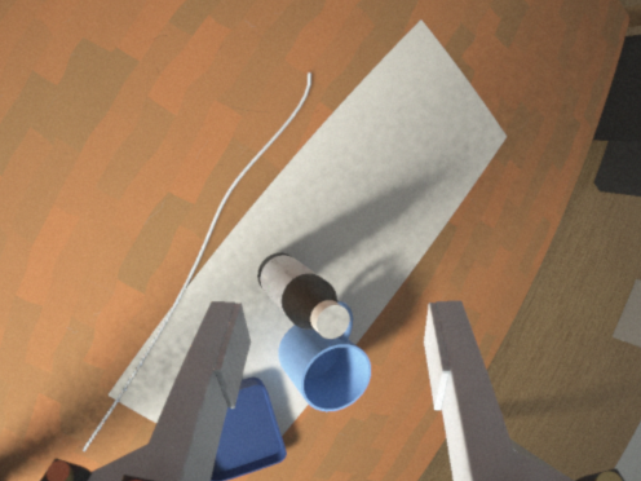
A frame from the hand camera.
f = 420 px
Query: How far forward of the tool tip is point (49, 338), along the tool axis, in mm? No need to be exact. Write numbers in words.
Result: one hundred eighty-three millimetres
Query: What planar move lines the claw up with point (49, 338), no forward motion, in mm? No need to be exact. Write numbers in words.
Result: left: three hundred thirty-two millimetres, then down: two hundred twenty-seven millimetres
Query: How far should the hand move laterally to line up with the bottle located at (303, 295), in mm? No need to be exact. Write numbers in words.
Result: left: forty-four millimetres
